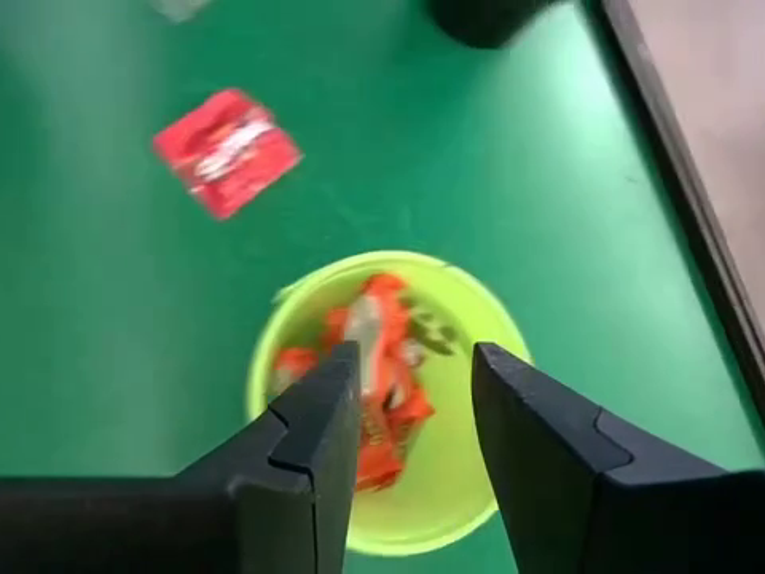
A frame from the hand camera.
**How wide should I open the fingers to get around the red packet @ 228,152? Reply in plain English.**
The estimated width of the red packet @ 228,152 is 7.9 cm.

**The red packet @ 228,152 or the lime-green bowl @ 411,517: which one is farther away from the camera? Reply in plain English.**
Between the red packet @ 228,152 and the lime-green bowl @ 411,517, the object deeper in the scene is the red packet.

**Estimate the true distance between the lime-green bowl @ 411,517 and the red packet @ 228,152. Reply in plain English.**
Taking depth into account, the lime-green bowl @ 411,517 and the red packet @ 228,152 are 27.0 cm apart.

